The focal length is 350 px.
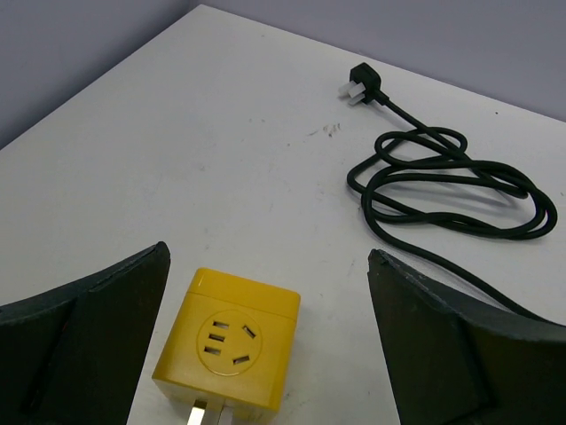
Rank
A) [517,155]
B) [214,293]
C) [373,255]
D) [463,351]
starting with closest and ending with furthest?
[463,351]
[373,255]
[214,293]
[517,155]

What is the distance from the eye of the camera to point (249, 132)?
0.345 metres

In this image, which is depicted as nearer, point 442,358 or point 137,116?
point 442,358

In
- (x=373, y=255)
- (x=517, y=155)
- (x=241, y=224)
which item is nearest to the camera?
(x=373, y=255)

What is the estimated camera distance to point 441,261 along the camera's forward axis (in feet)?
0.879

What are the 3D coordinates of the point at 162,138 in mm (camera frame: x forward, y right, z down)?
(324, -112, -69)

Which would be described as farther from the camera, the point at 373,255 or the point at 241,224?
the point at 241,224

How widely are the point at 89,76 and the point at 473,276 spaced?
0.417m

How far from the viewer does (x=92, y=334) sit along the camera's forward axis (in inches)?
3.57

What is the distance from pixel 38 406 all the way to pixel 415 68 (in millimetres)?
505

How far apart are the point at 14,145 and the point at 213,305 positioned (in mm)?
253

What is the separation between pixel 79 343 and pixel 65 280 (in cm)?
17.5

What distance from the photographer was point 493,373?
0.202 feet

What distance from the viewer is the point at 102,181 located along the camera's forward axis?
28.5cm

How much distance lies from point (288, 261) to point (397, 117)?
0.230 metres

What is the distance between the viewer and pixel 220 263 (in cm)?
25.4

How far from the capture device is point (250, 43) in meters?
0.448

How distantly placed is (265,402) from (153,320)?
0.203 ft

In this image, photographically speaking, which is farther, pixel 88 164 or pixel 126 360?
pixel 88 164

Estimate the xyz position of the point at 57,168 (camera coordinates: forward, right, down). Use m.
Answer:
(0.287, -0.189, -0.037)

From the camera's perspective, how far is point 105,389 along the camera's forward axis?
9.7cm

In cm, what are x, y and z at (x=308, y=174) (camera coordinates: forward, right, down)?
(32.0, 2.3, -3.5)

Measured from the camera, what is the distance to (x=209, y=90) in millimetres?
377
